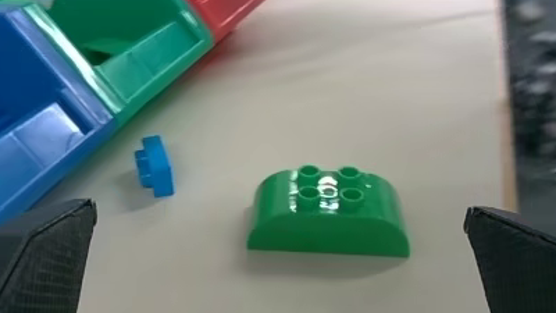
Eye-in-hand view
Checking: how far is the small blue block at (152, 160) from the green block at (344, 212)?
9.5 cm
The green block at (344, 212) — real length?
5.8 cm
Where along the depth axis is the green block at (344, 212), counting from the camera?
20.8 cm
